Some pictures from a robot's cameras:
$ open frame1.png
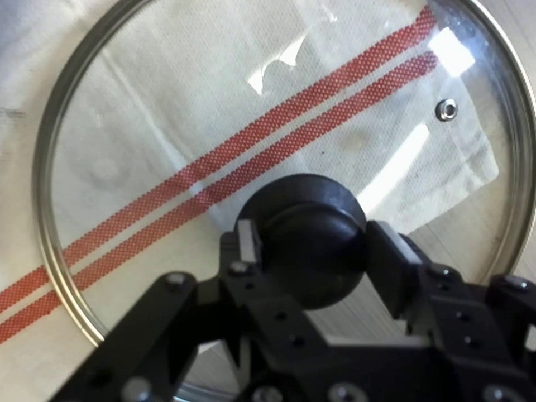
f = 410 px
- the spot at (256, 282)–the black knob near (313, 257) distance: 5.6 centimetres
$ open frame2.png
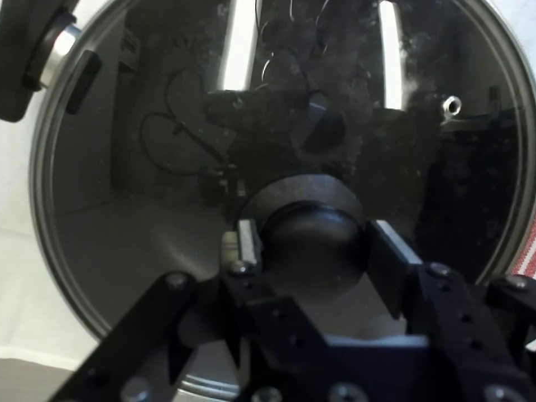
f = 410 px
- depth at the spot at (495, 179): 21.9 centimetres
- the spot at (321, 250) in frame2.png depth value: 16.1 centimetres
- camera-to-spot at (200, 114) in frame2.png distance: 19.5 centimetres
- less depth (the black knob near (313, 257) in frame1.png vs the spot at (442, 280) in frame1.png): the spot at (442, 280) in frame1.png
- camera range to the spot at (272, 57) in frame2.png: 19.1 centimetres
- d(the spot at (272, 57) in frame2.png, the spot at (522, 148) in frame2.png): 13.4 centimetres
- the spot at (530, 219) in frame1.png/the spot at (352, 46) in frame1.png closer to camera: the spot at (352, 46) in frame1.png
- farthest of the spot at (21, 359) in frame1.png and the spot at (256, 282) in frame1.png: the spot at (21, 359) in frame1.png
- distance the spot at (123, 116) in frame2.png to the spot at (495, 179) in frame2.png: 19.0 centimetres
